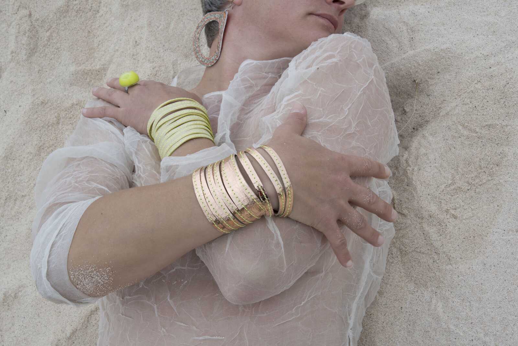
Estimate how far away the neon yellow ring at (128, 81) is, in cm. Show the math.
Opposite edges: (120, 86), (135, 72)
Actual size ≈ 2.5 cm
Apparent size = √((135 - 120)² + (86 - 72)²) = 21 px
Focal length ≈ 690 px
Distance = focal length × actual size / apparent size = 690 × 2.5 / 21 = 82.1 cm
